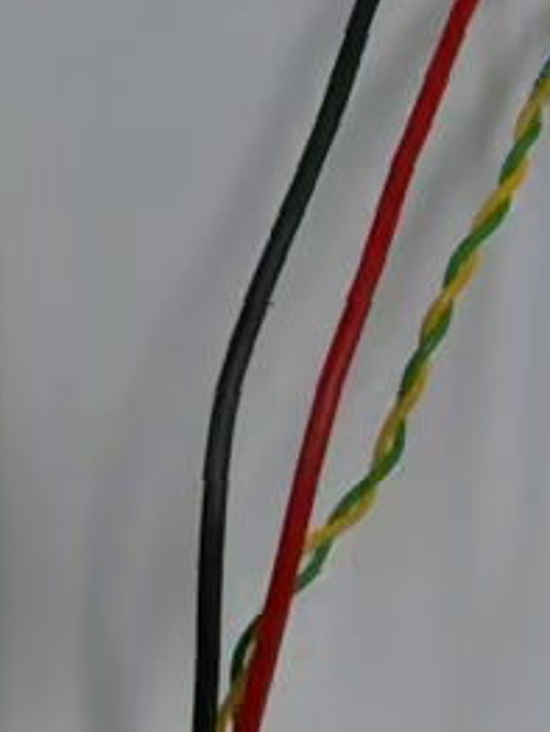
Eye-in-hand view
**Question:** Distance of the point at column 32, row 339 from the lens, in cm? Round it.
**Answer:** The depth is 11 cm.

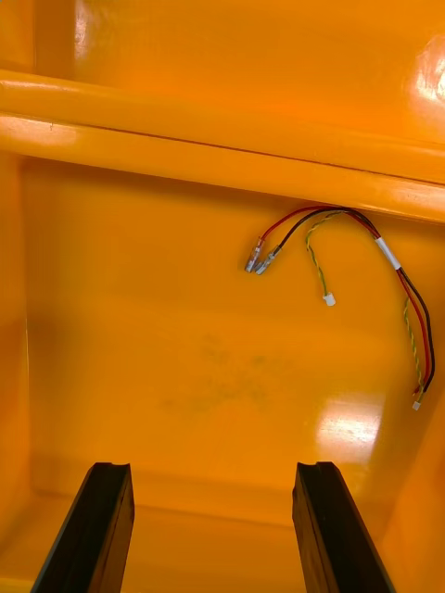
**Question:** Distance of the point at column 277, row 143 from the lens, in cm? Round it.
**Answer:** The depth is 15 cm.

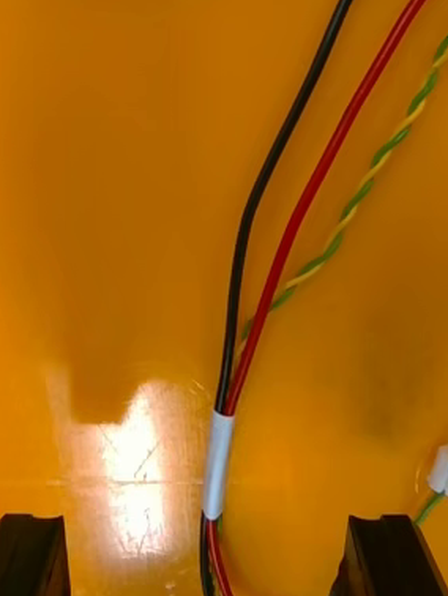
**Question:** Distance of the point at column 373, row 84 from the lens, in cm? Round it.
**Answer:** The depth is 10 cm.

